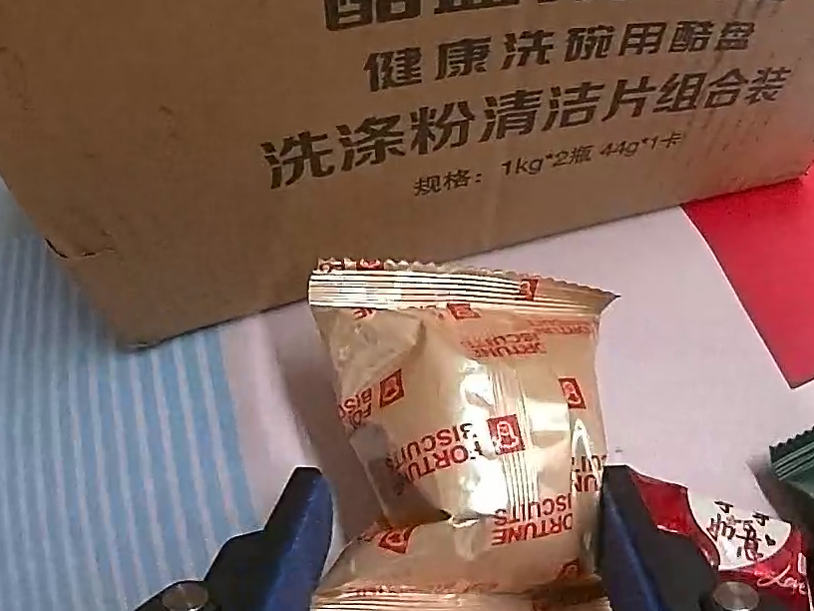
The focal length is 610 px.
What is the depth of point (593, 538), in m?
0.11
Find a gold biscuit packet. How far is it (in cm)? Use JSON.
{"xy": [468, 392], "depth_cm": 10.8}
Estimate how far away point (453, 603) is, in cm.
10.2
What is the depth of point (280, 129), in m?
0.11
